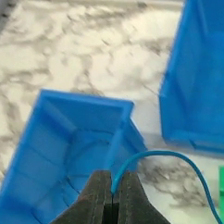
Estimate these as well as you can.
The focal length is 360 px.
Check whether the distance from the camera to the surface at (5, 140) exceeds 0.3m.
Yes

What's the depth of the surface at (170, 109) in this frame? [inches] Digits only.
19.4

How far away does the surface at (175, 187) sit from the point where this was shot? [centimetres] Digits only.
52.6

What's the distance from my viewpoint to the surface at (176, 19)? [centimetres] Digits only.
66.6

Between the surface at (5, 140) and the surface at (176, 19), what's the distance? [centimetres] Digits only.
38.3

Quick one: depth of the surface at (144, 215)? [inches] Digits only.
3.6

